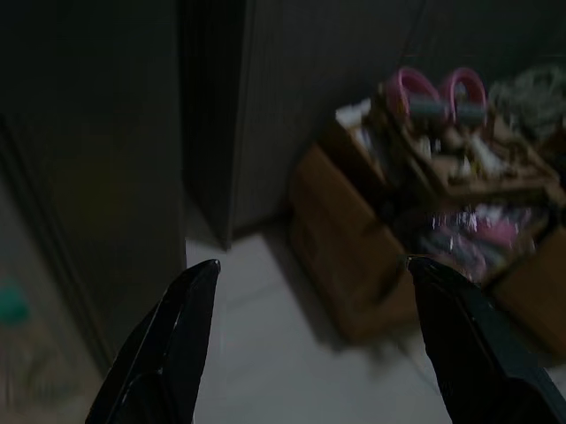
Query: What's the z-distance of the point at (x=282, y=70) from the camera?
Result: 73.3 cm.
Query: Range to the point at (x=440, y=165)?
Result: 71.9 cm.
Query: Is it the point at (x=354, y=191) or the point at (x=282, y=252) that's closer to the camera?
Result: The point at (x=354, y=191).
Query: How far away from the viewer does the point at (x=240, y=185) sit?
Result: 88.4 cm.
Query: the depth at the point at (x=245, y=76)?
Result: 69.8 cm.
